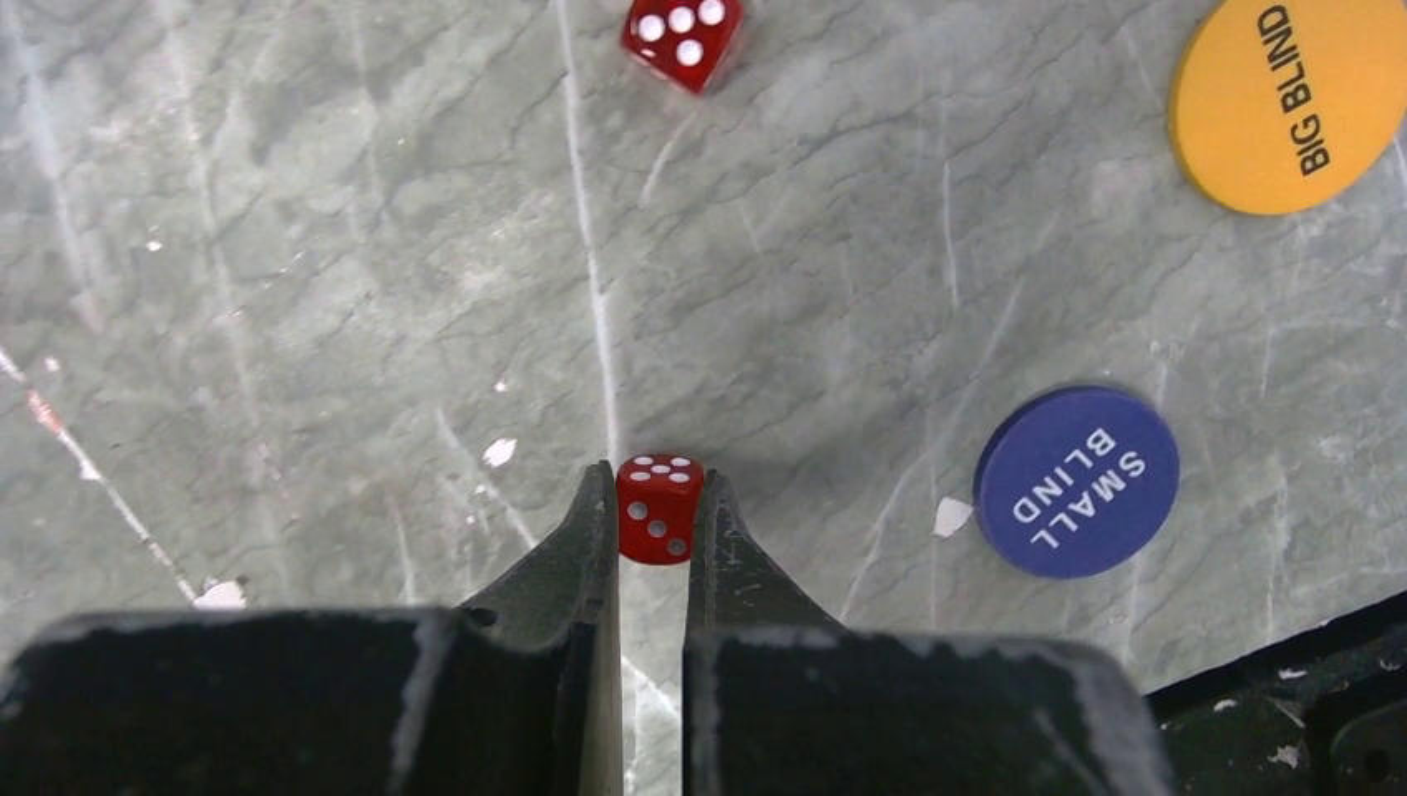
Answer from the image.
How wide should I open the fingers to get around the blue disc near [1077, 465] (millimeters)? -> 47 mm
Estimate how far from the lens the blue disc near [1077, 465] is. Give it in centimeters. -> 16.4 cm
